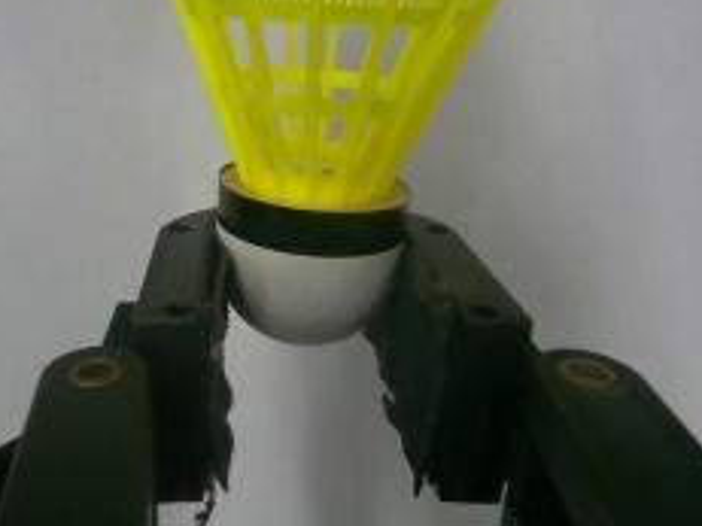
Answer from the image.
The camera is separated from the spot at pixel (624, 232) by 0.215 m.
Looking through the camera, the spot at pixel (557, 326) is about 0.207 m away.
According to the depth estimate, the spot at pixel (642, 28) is 0.226 m from the camera.
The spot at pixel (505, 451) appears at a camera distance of 0.078 m.
